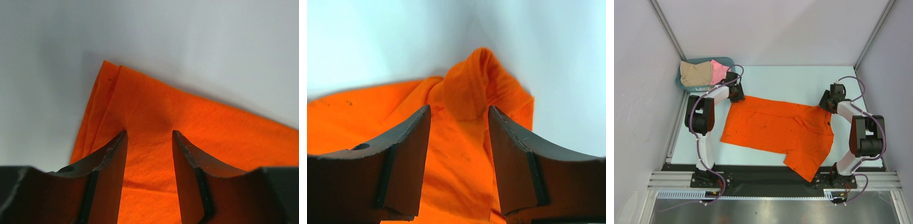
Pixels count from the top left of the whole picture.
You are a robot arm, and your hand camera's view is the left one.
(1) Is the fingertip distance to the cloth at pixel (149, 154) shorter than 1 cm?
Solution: no
